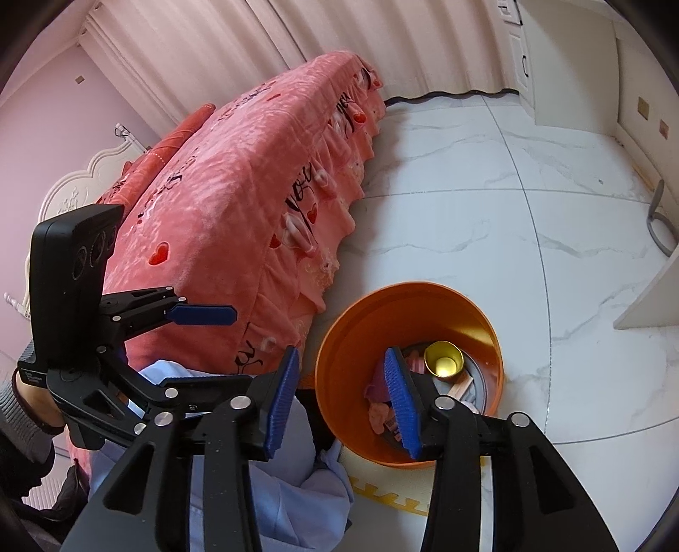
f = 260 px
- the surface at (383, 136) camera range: 118 cm
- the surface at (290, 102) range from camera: 57 cm
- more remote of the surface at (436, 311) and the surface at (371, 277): The surface at (371, 277)
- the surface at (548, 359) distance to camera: 46 cm
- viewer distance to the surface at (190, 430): 7 cm
